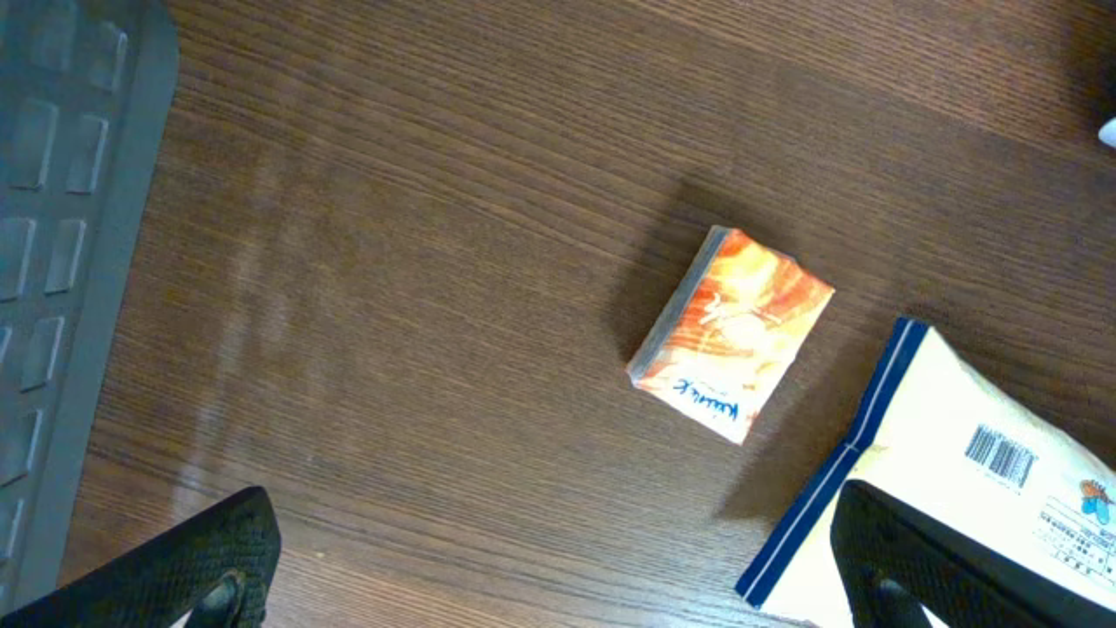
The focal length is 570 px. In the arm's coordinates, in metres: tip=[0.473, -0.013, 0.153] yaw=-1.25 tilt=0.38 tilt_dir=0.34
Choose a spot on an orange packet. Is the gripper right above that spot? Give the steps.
Orange packet: at (715, 356)
Going straight down, the gripper lands at: (559, 363)
Error right in the picture ≈ 0.062 m
Error up in the picture ≈ 0.008 m
Picture right, in the arm's axes = (cos(yaw), sin(yaw)) = (cos(-1.25), sin(-1.25)) = (0.315, -0.949)
Picture up, in the arm's axes = (-sin(yaw), cos(yaw)) = (0.949, 0.315)
Move = error right · picture right + error up · picture up = 0.062 · (0.315, -0.949) + 0.008 · (0.949, 0.315) = (0.027, -0.056) m
New position = tip + move = (0.473, -0.013) + (0.027, -0.056) = (0.500, -0.069) m
Length of the move = √(0.027² + (-0.056)²) = 0.062 m
Lined up (within 0.02 m)? 0.062 ≥ 0.02, so no
